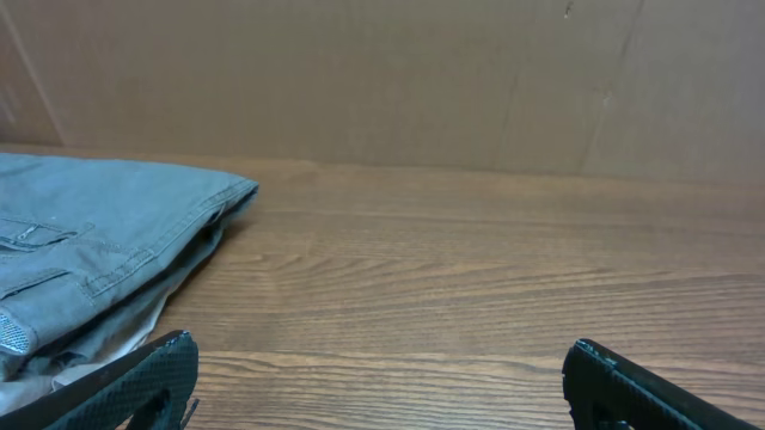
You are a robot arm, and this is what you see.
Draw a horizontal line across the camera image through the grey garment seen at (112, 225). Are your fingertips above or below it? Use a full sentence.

In the camera image, the fingertips are below the grey garment seen at (112, 225).

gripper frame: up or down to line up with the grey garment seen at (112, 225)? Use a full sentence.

In gripper coordinates, pointing straight at the grey garment seen at (112, 225) requires the gripper to move down.

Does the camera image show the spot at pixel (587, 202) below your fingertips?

No.

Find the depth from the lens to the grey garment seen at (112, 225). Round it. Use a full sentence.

The grey garment seen at (112, 225) has a depth from the camera of 30 cm.

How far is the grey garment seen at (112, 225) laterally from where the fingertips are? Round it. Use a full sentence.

Taken left-right from the claw, the grey garment seen at (112, 225) is located 21 cm left.

